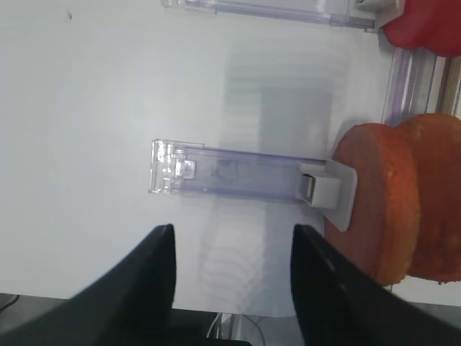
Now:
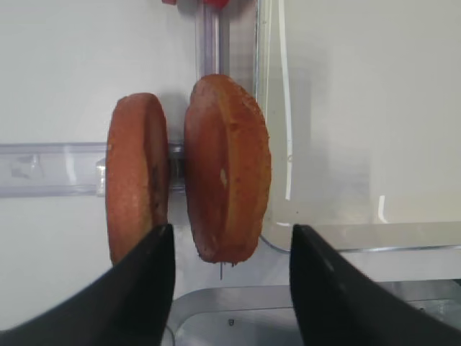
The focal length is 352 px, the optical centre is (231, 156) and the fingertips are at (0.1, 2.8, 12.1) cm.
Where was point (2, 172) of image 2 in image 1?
[203, 171]
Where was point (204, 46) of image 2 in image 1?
[397, 81]
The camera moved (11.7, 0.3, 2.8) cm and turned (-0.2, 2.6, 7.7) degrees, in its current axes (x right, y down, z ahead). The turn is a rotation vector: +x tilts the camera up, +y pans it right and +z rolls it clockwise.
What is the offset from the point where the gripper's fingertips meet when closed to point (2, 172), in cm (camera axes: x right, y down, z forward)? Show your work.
Match in image 1: (203, 171)
Lens distortion: small
Without the rotation = (203, 171) rotated by (0.2, -2.6, -7.7) degrees = (189, 175)
Disparity in x = 189 - 2 = 187 px
Pixels from centre = 189 - 231 = -42 px
Depth = (focal length × move right - pixels from centre × move ahead) / disparity = (352 × 11.7 - (-42) × 2.8) / 187 = (4118.4 - (-117.6)) / 187 = 4236 / 187 = 22.7 cm
Right of the camera ≈ -14.6 cm
Down from the camera ≈ 1.0 cm
Offset = (right, down, depth) - fingertips = (-14.6, 1.0, 22.7) - (0.1, 2.8, 12.1) = (-14.7, -1.8, 10.6) cm
Would the fingertips close on that exact spot? no
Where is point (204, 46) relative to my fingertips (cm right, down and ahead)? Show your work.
Match in image 1: (397, 81)
Lens distortion: small
Without the rotation = (397, 81) rotated by (0.2, -2.6, -7.7) degrees = (367, 61)
Disparity in x = 367 - 204 = 163 px
Pixels from centre = 367 - 231 = 136 px
Depth = (focal length × move right - pixels from centre × move ahead) / disparity = (352 × 11.7 - 136 × 2.8) / 163 = (4118.4 - 380.8) / 163 = 3737.6 / 163 = 22.9 cm
Right of the camera = (x - centre x) × depth / focal length = (204 - 231) × 22.9 / 352 = -1.8 cm
Down from the camera = (y - centre y) × depth / focal length = (46 - 156) × 22.9 / 352 = -7.2 cm
Offset = (right, down, depth) - fingertips = (-1.8, -7.2, 22.9) - (0.1, 2.8, 12.1) = (-1.9, -10.0, 10.8) cm
Would the fingertips close on that exact spot? no
